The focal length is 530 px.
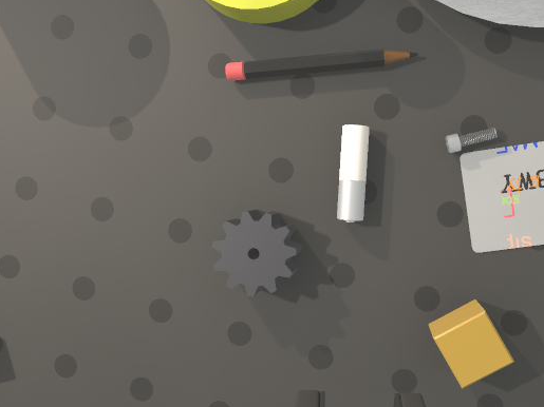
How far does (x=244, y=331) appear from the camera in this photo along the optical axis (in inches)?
11.96

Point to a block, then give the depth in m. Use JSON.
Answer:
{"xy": [470, 344], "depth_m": 0.251}

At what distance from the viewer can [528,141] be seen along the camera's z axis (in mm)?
270

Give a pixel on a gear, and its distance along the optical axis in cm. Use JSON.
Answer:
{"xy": [245, 253], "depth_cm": 28.0}

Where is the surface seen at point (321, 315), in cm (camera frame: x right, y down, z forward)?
(2.8, 6.2, 29.5)

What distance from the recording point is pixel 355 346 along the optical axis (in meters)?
0.291

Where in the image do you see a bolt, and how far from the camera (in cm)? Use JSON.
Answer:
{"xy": [468, 139], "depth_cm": 26.9}

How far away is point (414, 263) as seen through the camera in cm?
28.4

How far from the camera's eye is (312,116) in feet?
0.959

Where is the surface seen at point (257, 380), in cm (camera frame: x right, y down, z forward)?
(-0.8, 10.0, 30.3)

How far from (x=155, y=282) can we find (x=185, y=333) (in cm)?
3.4

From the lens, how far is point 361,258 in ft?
0.949

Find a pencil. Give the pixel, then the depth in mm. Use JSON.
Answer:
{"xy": [314, 63], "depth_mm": 283}

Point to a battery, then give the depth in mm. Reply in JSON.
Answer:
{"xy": [353, 173], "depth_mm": 275}

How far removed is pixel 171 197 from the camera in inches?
12.20

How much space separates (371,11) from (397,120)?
6.1 cm

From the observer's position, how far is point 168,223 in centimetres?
31.1

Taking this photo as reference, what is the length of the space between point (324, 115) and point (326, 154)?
0.021 meters
